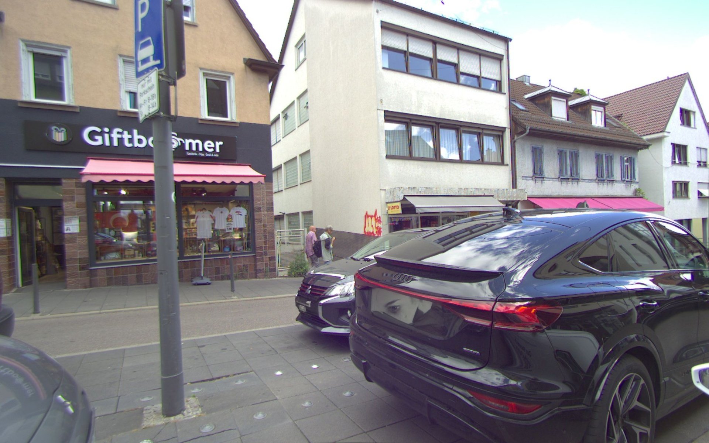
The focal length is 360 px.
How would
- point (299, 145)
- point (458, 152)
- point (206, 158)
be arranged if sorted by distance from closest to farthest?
point (206, 158) < point (458, 152) < point (299, 145)

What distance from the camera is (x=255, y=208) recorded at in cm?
1171

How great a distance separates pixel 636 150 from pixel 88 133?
33051mm

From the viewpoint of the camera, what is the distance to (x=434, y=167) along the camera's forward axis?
15.8 meters

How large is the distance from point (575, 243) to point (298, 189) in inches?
837

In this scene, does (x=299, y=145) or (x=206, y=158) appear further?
(x=299, y=145)

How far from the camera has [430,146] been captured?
1627cm

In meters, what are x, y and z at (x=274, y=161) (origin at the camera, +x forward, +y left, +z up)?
(26.67, 6.03, 4.44)

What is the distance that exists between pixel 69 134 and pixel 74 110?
0.59 m

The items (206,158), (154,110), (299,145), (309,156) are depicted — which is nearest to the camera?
(154,110)

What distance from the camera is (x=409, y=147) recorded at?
1543 centimetres

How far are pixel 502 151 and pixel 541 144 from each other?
3.18 m

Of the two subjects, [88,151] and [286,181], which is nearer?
[88,151]

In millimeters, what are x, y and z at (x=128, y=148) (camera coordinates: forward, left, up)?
(9924, 6251, 1973)

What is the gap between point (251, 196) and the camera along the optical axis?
38.3 ft

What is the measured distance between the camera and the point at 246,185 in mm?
11610

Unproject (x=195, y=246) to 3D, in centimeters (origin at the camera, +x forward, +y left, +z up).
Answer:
(1117, 498, -65)

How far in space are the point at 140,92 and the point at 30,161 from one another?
352 inches

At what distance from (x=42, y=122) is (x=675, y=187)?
37.1m

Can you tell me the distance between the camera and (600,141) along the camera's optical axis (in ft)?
73.2

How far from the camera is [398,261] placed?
2.47 meters

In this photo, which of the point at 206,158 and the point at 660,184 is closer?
the point at 206,158

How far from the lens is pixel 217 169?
406 inches
